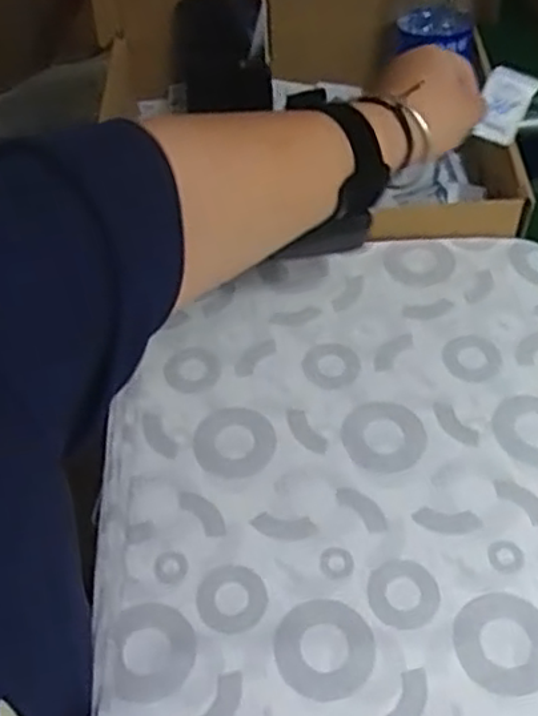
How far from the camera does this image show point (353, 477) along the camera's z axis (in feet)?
1.48

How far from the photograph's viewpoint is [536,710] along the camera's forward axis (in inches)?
14.79

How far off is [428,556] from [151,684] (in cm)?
15.5

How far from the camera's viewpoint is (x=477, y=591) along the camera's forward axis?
0.41m

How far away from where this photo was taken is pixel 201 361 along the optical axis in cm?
50.1

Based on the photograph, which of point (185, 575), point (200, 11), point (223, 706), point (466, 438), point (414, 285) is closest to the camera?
point (223, 706)

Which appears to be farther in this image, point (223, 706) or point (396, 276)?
point (396, 276)

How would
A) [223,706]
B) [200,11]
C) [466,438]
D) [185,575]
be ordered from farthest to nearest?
[200,11] > [466,438] > [185,575] > [223,706]

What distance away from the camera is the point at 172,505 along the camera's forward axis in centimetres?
44.3

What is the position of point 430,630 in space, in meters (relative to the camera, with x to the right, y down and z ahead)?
(0.080, 0.135, 0.401)

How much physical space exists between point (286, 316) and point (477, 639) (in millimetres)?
227

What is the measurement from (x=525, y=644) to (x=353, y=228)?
0.803 feet

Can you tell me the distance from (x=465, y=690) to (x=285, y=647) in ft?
0.28

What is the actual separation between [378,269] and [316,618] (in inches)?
9.61

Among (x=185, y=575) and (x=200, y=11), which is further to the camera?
(x=200, y=11)

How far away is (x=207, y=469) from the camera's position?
17.96 inches

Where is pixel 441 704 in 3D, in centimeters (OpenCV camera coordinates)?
(8.0, 16.2, 37.9)

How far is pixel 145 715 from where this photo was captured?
374 millimetres

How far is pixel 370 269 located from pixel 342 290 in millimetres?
29

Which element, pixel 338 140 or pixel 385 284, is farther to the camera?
pixel 385 284

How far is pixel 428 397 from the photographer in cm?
48.2

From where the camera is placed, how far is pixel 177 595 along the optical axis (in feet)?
1.35

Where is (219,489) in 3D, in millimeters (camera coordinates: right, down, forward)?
(-28, 74, 450)
